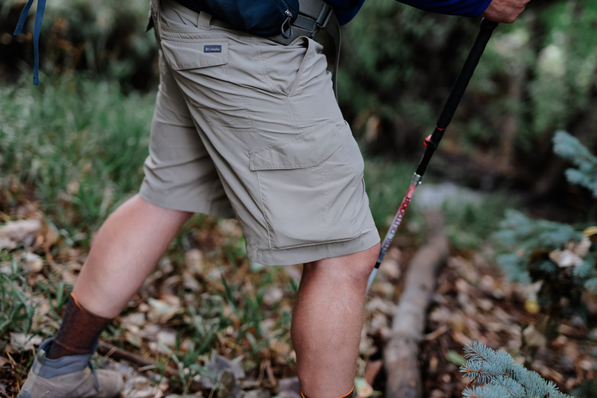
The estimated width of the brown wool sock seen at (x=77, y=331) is 89 mm.
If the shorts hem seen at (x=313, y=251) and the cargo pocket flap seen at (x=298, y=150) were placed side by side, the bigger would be the shorts hem.
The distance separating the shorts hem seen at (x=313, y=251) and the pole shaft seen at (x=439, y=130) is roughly 406 mm.
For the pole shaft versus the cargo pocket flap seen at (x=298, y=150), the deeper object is the pole shaft.
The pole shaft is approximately 17 mm in width.
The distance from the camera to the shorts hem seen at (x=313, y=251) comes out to 914 mm.
